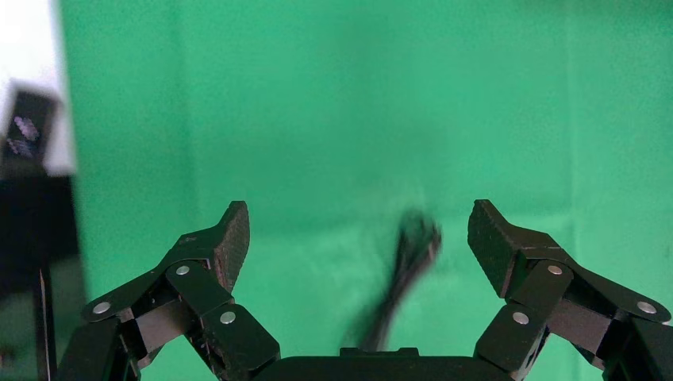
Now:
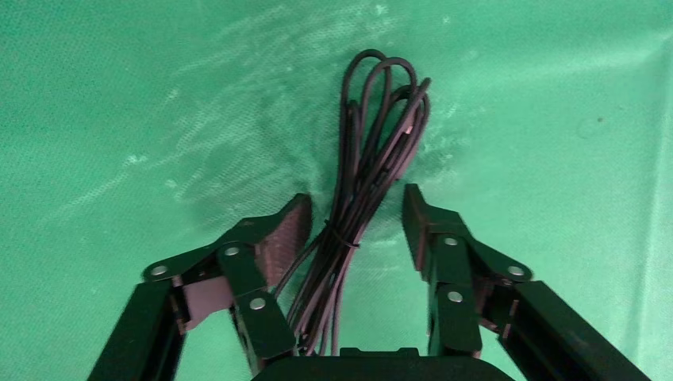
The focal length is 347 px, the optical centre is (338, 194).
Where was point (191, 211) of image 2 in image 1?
[317, 291]
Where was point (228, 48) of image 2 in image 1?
[346, 216]
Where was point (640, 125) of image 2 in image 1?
hidden
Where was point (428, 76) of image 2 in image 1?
[440, 233]
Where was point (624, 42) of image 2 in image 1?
[547, 221]
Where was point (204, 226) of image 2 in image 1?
[322, 300]
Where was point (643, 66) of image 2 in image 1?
[560, 234]
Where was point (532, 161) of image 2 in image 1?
hidden
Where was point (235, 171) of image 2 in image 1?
[341, 273]
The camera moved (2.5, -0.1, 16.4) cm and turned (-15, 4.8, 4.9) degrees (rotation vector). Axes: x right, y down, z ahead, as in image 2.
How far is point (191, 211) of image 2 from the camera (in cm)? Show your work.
In image 1: (317, 291)
Lens distortion: small
With the camera's turn undone = (317, 291) rotated by (15, -4.8, -4.9) degrees = (293, 201)
Parallax in x = 293 - 191 = 102 px
Pixels from centre = 293 - 338 = -45 px
Depth = (focal length × move right - pixels from centre × move ahead) / parallax = (347 × 2.5 - (-45) × 16.4) / 102 = (867.5 - (-738)) / 102 = 1605.5 / 102 = 15.7 cm
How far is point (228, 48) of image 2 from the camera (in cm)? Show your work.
In image 1: (346, 216)
Lens distortion: small
With the camera's turn undone = (346, 216) rotated by (15, -4.8, -4.9) degrees = (315, 125)
Parallax in x = 315 - 228 = 87 px
Pixels from centre = 315 - 338 = -23 px
Depth = (focal length × move right - pixels from centre × move ahead) / parallax = (347 × 2.5 - (-23) × 16.4) / 87 = (867.5 - (-377.2)) / 87 = 1244.7 / 87 = 14.3 cm
